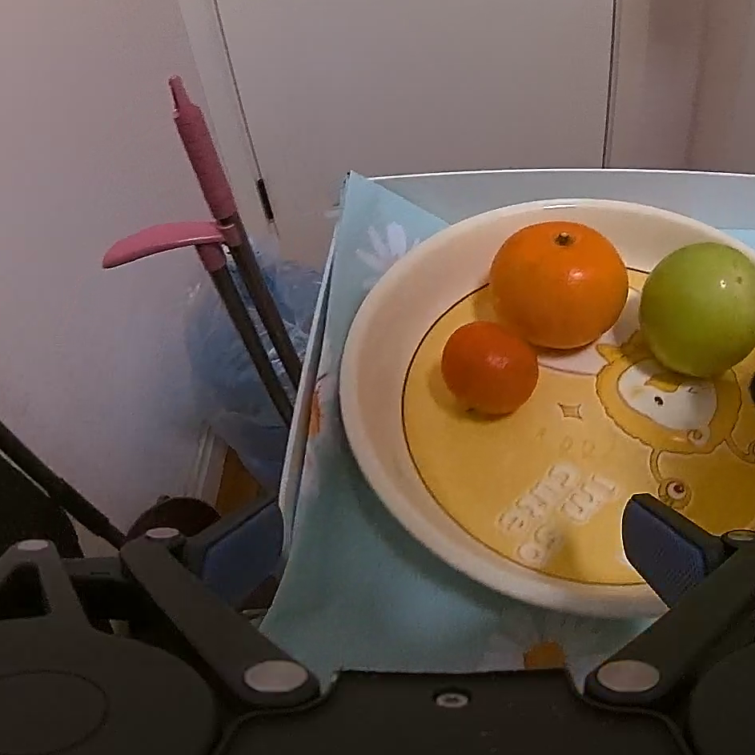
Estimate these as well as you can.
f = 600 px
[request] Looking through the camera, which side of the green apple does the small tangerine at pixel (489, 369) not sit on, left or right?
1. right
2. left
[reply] 1
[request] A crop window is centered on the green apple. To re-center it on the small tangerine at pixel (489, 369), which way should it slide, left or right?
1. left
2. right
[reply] 1
